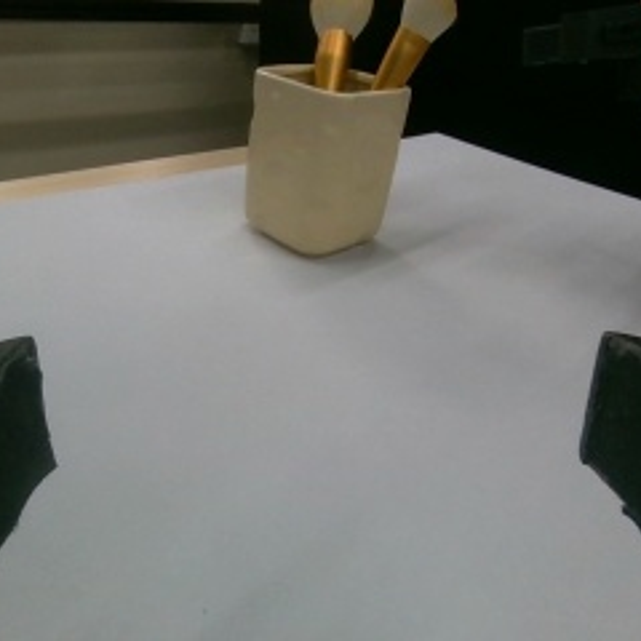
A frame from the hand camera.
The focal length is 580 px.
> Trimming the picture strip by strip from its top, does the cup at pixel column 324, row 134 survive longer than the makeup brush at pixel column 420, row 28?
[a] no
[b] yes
b
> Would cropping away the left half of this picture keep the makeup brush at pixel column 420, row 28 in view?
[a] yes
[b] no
a
